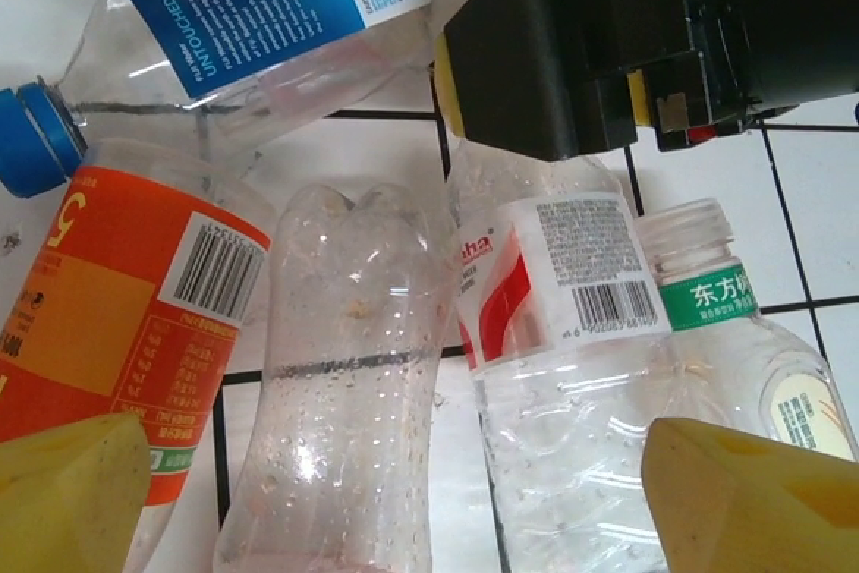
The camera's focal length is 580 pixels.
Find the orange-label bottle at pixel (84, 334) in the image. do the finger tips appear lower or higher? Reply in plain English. In the image, the finger tips appear lower than the orange-label bottle at pixel (84, 334).
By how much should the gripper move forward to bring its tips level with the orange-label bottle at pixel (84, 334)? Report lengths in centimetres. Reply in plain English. Measured along the approach axis, the fingertips are short of the orange-label bottle at pixel (84, 334) by 4.2 centimetres.
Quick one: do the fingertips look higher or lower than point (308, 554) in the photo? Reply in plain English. The fingertips are higher in the photo.
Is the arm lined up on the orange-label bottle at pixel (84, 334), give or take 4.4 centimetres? no
